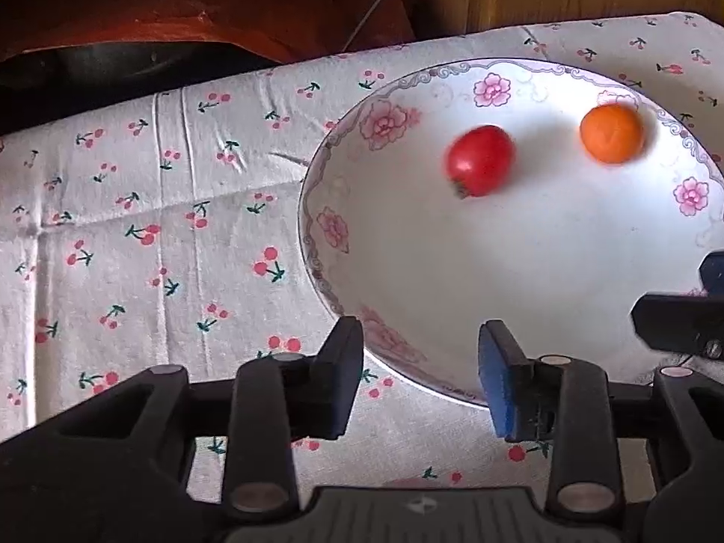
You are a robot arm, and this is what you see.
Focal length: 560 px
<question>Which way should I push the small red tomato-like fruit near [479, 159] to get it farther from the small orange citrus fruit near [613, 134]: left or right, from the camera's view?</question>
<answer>Left.</answer>
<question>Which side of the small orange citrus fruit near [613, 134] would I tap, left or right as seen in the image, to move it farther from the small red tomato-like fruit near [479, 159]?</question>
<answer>Left.</answer>
